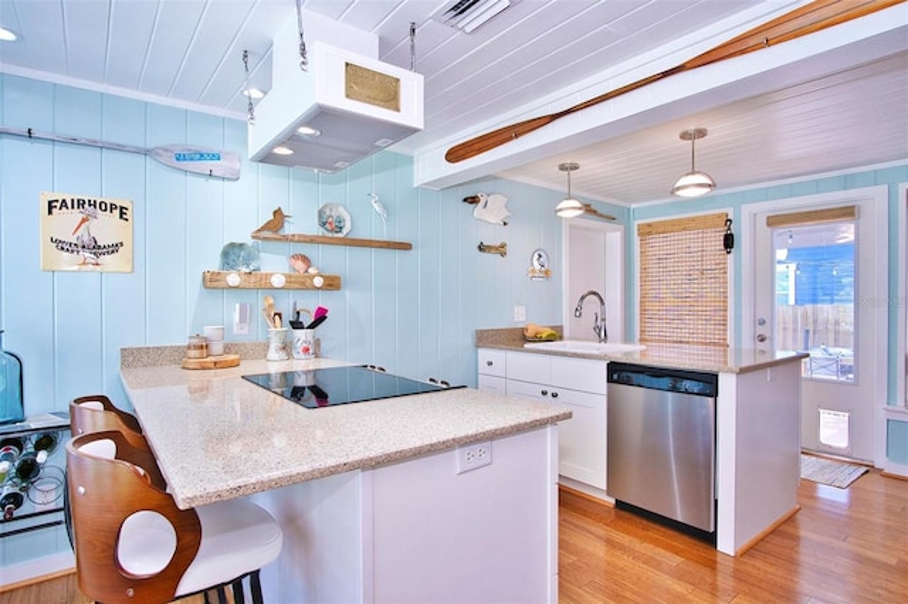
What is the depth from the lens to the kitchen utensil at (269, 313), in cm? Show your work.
Edge pixels: (267, 294), (271, 328)
Physical span parallel to the image plane ≈ 18.0 cm
Span in pixels = √((271 − 267)² + (328 − 294)²) = 34 px
Focal length ≈ 490 px
Depth = focal length × physical span / span in pixels = 490 × 18.0 / 34 = 259.4 cm
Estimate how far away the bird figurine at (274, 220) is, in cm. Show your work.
Edge pixels: (281, 207), (260, 232)
Physical span parallel to the image plane ≈ 17.6 cm
Span in pixels = √((281 − 260)² + (232 − 207)²) = 33 px
Depth = focal length × physical span / span in pixels = 490 × 17.6 / 33 = 261.3 cm
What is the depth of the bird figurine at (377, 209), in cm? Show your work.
Edge pixels: (367, 194), (386, 224)
Physical span parallel to the image plane ≈ 21.8 cm
Span in pixels = √((386 − 367)² + (224 − 194)²) = 36 px
Depth = focal length × physical span / span in pixels = 490 × 21.8 / 36 = 296.7 cm
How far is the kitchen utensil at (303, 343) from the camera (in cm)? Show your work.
Edge pixels: (303, 328), (303, 359)
Physical span parallel to the image plane ≈ 16.1 cm
Span in pixels = 359 − 328 = 31 px
Depth = focal length × physical span / span in pixels = 490 × 16.1 / 31 = 254.5 cm
